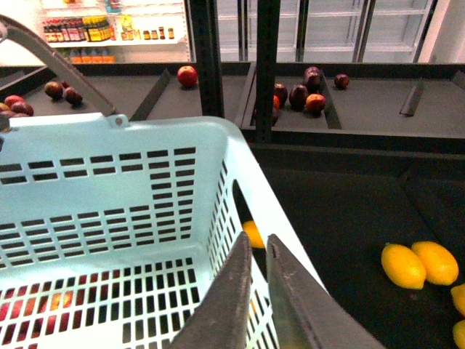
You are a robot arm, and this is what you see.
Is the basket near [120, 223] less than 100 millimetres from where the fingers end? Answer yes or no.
No

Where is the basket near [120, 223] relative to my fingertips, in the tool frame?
151 millimetres to the left, 163 millimetres down, 211 millimetres forward

